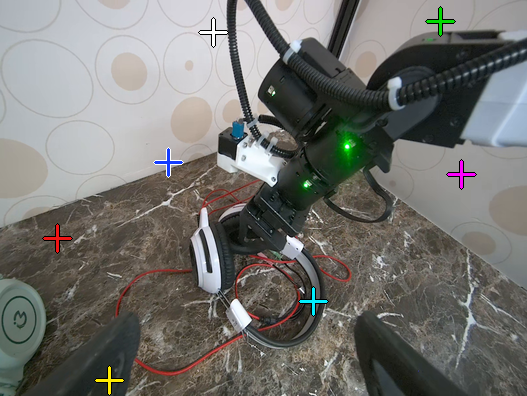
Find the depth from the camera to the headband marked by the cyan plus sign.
I'd say 37.3 cm.

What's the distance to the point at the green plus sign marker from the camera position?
About 48.8 cm from the camera.

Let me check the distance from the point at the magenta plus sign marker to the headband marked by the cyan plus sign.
46.7 cm or so.

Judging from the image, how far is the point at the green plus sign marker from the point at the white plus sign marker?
46.7 cm

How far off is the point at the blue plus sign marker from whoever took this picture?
Estimated at 52.6 cm.

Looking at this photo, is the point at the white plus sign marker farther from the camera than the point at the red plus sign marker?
Yes

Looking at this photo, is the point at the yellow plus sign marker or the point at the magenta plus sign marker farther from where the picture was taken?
The point at the magenta plus sign marker, I'd say.

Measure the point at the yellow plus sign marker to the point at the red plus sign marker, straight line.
Approximately 43.3 cm.

